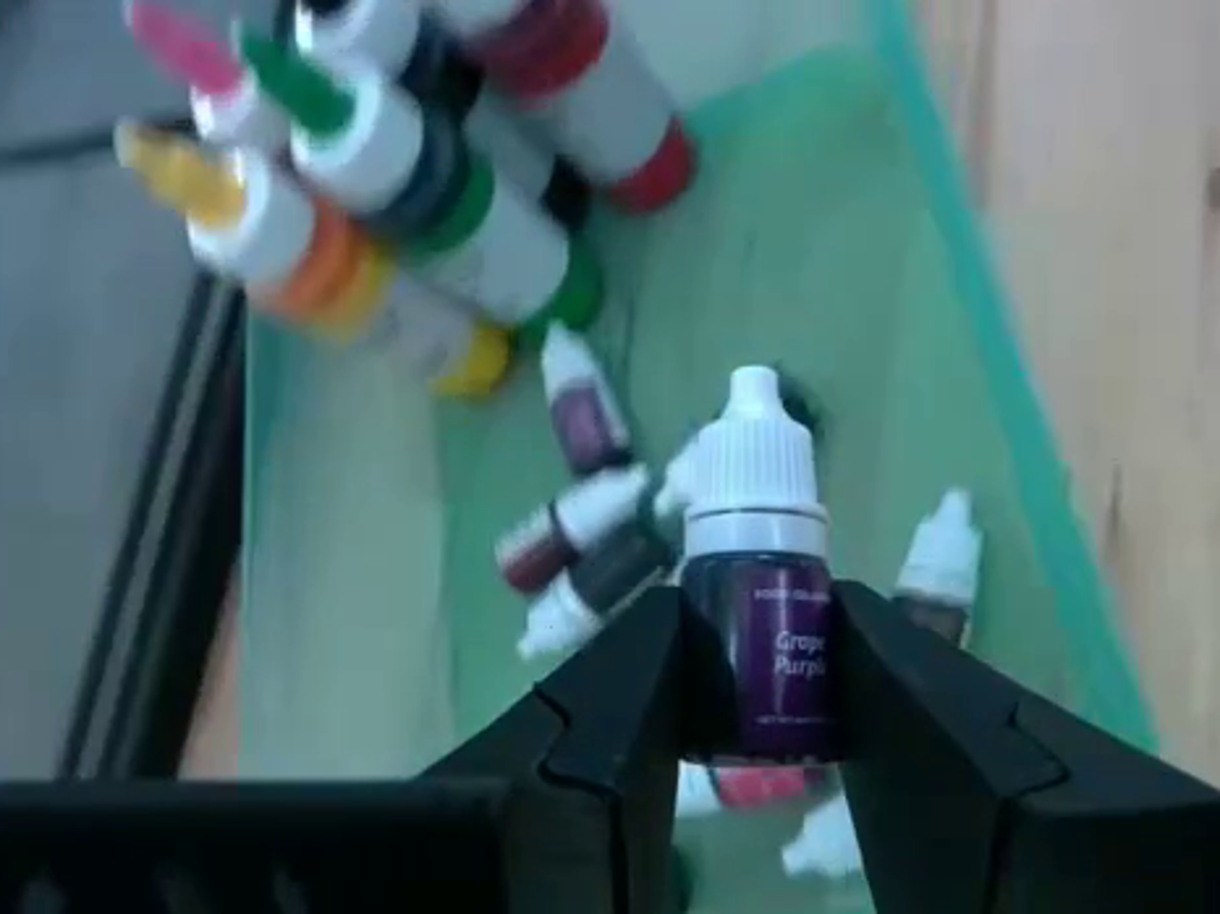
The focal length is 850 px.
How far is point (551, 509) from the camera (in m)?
0.23
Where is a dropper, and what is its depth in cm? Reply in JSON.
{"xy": [192, 182], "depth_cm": 18.8}
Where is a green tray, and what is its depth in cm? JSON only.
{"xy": [810, 271], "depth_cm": 23.8}
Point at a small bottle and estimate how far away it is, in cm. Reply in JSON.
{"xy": [553, 538], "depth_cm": 22.8}
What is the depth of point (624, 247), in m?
0.27
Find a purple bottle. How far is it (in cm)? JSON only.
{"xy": [757, 519], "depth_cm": 9.6}
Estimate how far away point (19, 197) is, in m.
2.16
